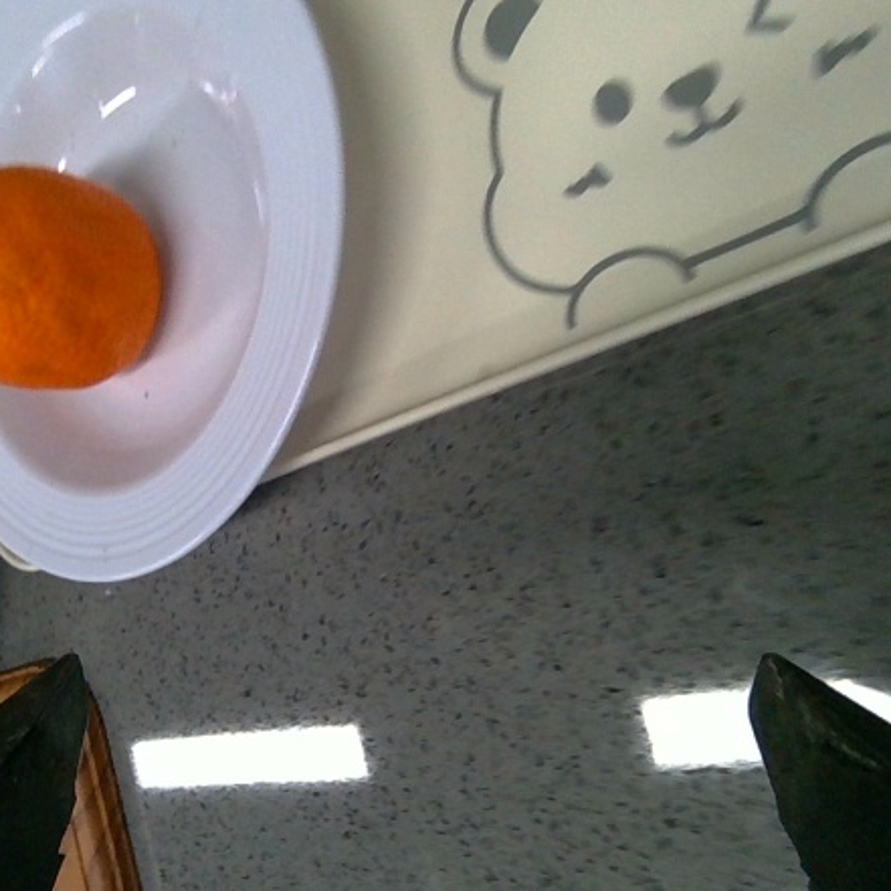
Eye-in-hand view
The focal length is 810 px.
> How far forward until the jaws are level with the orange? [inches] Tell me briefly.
Still 6.5 inches.
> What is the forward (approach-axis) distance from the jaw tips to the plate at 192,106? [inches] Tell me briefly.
About 9.2 inches along the axis.
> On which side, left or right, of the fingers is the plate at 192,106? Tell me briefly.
Left for the plate at 192,106.
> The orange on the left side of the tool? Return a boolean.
True
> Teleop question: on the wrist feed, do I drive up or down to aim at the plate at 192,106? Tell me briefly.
Camera frame says up.
